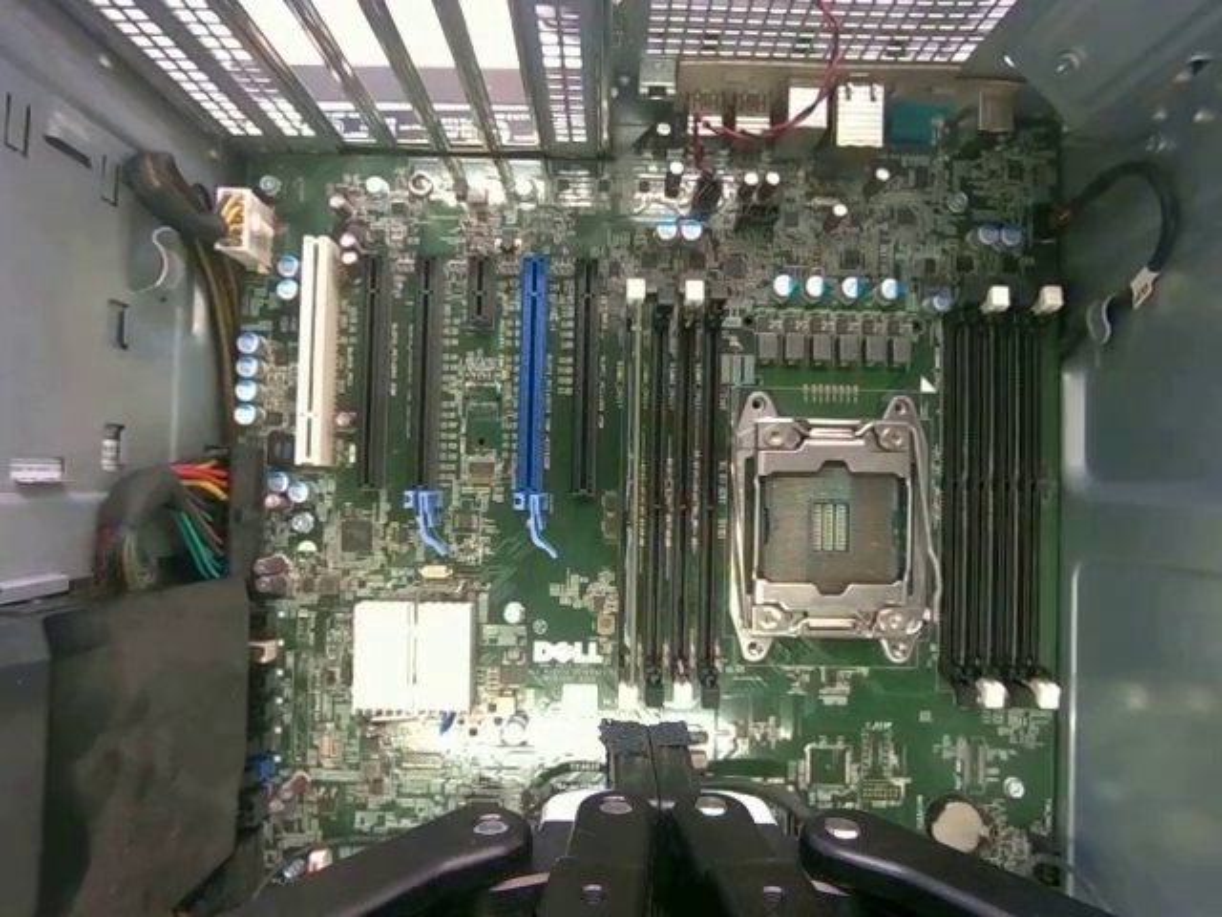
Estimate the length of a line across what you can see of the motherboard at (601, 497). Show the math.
Physical span ≈ 30.9 cm
Endpoints: (266, 497), (1056, 497)
Span in pixels = 1056 - 266 = 790 px
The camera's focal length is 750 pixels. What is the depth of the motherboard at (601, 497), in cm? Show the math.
Distance from the camera = focal length · physical span / span in pixels = 750 · 30.9 / 790 = 29.3 cm
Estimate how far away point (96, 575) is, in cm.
22.5
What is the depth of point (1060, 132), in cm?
30.1
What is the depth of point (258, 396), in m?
0.29
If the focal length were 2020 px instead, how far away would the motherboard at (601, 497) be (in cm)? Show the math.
Distance from the camera = focal length · physical span / span in pixels = 2020 · 30.9 / 790 = 79.0 cm
